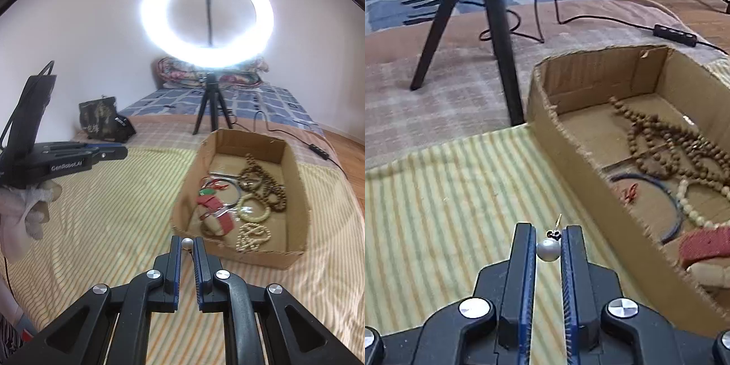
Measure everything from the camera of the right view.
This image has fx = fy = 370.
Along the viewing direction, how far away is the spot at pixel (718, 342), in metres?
0.068 m
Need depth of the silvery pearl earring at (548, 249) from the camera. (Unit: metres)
0.124 m
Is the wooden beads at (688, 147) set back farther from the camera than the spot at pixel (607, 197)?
Yep
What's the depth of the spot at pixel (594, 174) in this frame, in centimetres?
23.2 cm
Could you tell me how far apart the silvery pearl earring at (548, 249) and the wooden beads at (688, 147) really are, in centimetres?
25.2 cm
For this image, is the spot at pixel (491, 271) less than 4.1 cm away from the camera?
Nope
